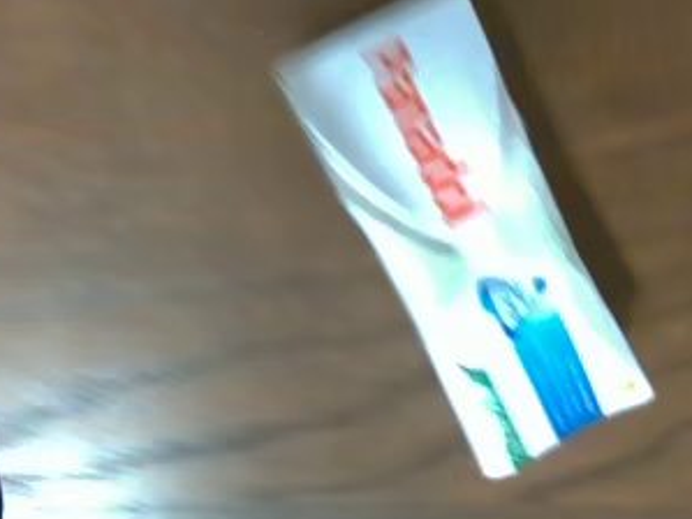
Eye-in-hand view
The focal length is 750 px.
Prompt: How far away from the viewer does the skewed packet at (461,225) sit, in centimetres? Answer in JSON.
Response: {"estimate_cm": 18.6}

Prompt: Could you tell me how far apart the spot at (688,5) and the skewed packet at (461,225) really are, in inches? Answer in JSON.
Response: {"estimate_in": 4.0}

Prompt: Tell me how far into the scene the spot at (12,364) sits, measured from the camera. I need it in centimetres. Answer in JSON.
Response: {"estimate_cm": 21.9}

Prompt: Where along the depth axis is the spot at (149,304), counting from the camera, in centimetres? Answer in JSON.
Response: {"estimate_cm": 21.8}

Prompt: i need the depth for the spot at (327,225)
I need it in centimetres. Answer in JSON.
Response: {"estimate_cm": 21.7}

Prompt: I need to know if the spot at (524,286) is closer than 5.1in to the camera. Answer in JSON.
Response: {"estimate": false}

